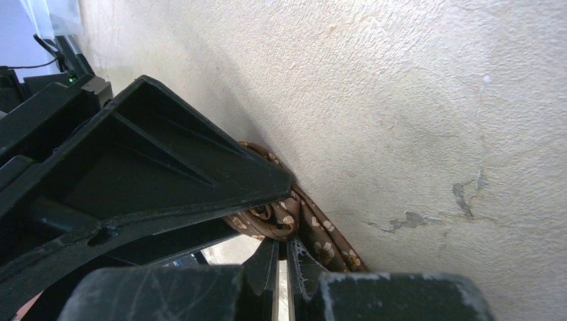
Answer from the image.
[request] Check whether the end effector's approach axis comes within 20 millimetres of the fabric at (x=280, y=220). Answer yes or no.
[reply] yes
